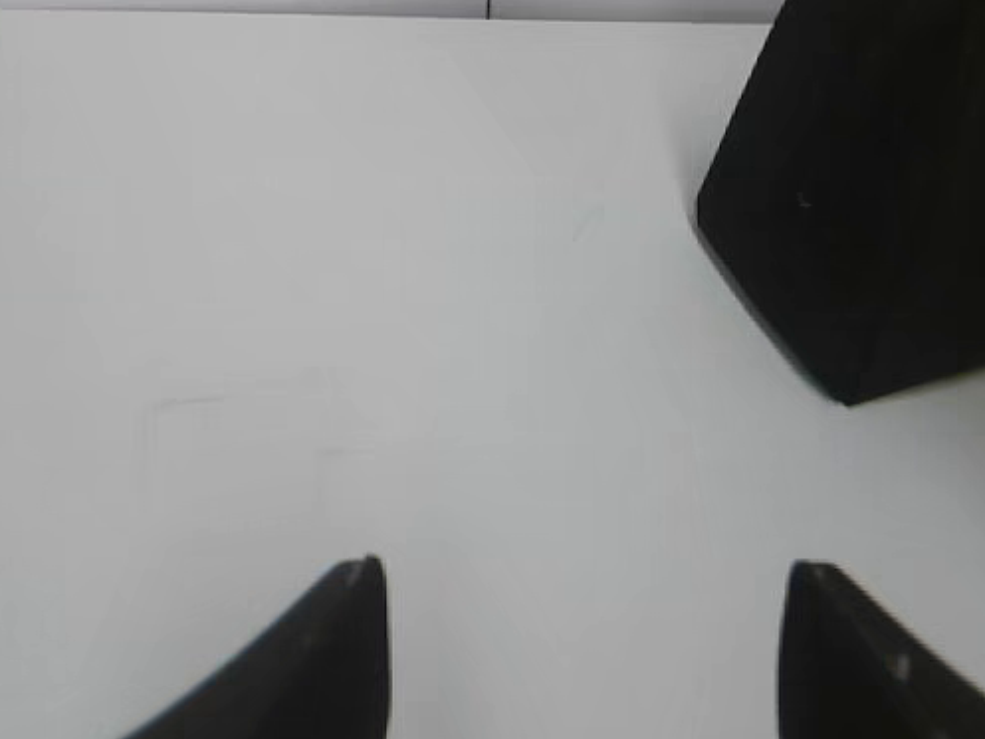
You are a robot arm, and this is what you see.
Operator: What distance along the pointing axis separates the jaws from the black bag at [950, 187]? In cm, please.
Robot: 28.6 cm
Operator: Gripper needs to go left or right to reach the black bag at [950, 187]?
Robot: right
